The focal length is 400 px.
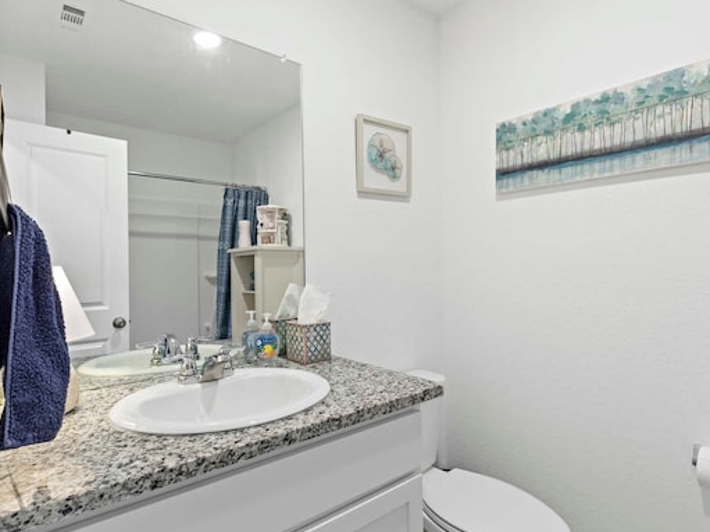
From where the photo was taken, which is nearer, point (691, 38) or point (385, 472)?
point (385, 472)

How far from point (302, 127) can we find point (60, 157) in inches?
30.8

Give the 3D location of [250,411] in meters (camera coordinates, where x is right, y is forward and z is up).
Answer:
(-0.29, 1.07, -0.40)

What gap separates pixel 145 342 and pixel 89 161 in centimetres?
53

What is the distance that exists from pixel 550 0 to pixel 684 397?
1.48m

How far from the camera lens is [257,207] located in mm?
1402

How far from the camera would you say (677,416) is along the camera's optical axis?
1299 mm

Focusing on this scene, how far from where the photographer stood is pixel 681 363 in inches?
51.1

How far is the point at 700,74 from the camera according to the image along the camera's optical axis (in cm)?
127

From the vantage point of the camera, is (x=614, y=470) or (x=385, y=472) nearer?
(x=385, y=472)

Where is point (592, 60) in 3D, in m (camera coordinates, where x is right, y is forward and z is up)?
(0.84, 1.50, 0.73)

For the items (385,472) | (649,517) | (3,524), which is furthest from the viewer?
(649,517)

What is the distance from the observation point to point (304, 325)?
129 centimetres

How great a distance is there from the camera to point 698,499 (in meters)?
1.26

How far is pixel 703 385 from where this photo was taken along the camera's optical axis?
1.26m

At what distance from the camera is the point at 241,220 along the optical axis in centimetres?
135

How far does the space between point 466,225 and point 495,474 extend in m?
1.10

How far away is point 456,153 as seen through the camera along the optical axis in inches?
75.3

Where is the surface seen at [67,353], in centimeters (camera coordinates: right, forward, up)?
(-45, 60, -14)

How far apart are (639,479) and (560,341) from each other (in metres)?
0.50

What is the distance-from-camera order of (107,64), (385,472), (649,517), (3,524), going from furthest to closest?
1. (649,517)
2. (107,64)
3. (385,472)
4. (3,524)

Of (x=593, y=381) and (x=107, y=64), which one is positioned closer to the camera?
(x=107, y=64)

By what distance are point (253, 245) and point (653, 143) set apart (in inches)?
53.0
